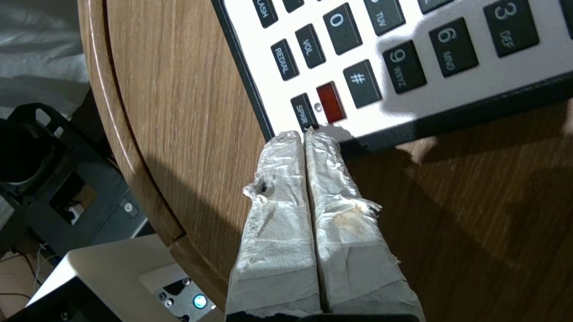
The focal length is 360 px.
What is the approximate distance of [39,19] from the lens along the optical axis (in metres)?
0.468

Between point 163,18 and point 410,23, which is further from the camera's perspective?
point 163,18

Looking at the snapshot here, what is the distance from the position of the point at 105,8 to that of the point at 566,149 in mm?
250

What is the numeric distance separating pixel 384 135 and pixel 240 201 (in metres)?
0.102

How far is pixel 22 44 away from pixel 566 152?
0.604 metres

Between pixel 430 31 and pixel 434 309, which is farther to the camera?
pixel 434 309

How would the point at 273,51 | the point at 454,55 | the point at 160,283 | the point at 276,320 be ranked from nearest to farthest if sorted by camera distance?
the point at 276,320
the point at 454,55
the point at 273,51
the point at 160,283

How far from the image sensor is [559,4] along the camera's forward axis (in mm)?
94

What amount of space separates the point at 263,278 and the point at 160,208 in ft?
0.572

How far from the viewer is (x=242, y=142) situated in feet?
0.618

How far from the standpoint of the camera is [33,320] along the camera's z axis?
211 mm

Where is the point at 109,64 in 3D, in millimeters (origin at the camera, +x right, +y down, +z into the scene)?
(-115, -62, 228)

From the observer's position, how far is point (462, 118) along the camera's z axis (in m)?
0.114

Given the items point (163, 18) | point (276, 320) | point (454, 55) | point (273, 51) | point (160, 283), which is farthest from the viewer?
point (160, 283)

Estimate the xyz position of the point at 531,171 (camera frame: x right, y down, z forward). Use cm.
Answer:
(8.9, 0.4, 13.5)

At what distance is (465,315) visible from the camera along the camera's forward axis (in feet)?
0.540

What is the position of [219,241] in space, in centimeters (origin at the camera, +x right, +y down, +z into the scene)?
(-4.2, 5.0, 21.9)

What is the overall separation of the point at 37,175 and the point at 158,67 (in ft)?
1.265

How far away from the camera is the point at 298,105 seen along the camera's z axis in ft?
0.473

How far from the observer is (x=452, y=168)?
0.150 metres

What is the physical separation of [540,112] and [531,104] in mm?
30

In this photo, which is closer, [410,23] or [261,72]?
[410,23]

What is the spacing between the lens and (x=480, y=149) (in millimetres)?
142
